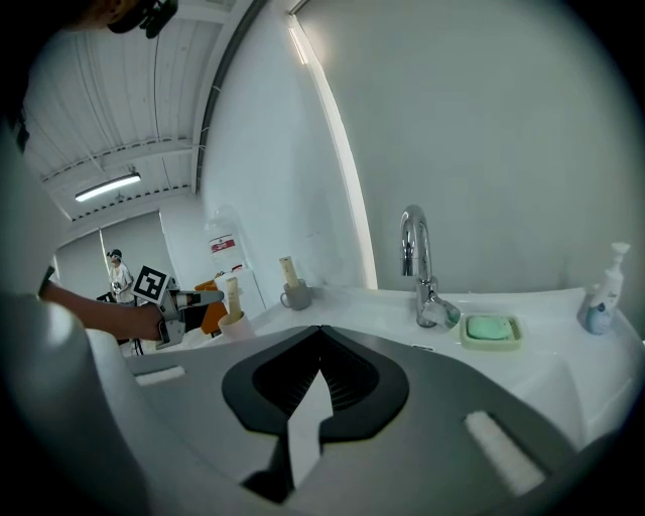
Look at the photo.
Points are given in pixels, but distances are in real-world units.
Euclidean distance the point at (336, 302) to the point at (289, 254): 12.7 in
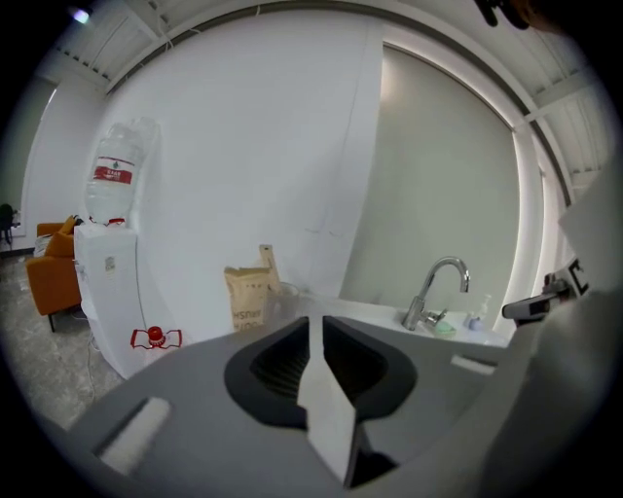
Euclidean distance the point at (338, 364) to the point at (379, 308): 16.7 in
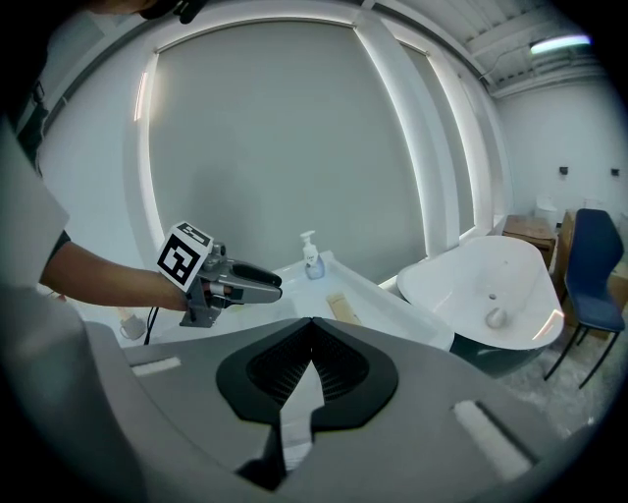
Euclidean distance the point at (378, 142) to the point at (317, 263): 32.0 in
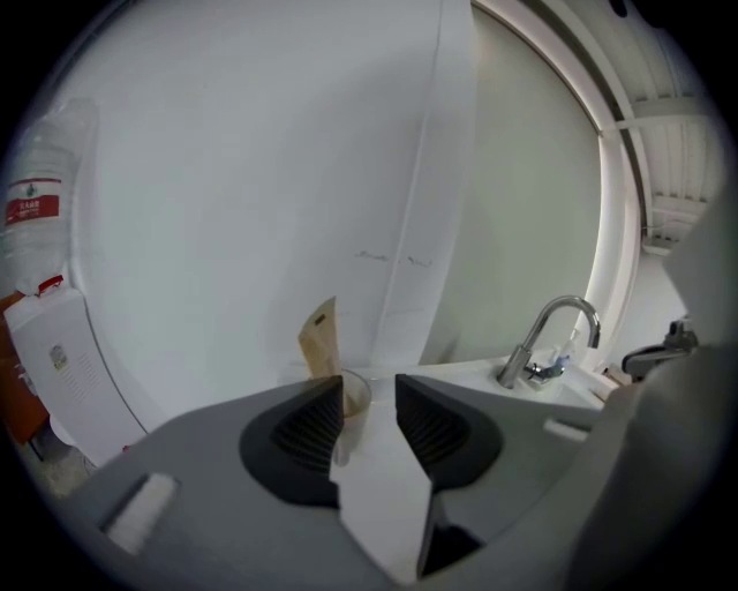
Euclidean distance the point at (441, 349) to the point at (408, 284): 13.9 in
